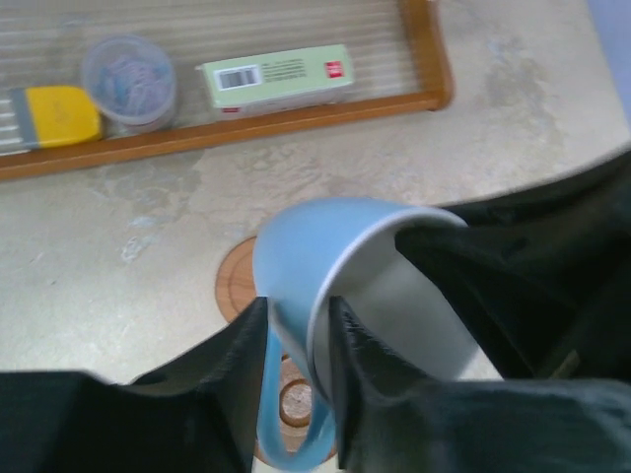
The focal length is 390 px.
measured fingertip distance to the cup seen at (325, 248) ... 2.8 cm
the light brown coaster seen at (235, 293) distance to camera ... 32.2 cm
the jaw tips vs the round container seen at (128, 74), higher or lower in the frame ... Lower
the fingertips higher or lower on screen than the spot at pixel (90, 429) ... Higher
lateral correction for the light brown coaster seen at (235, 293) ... Left
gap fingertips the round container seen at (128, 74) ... 23.7 cm
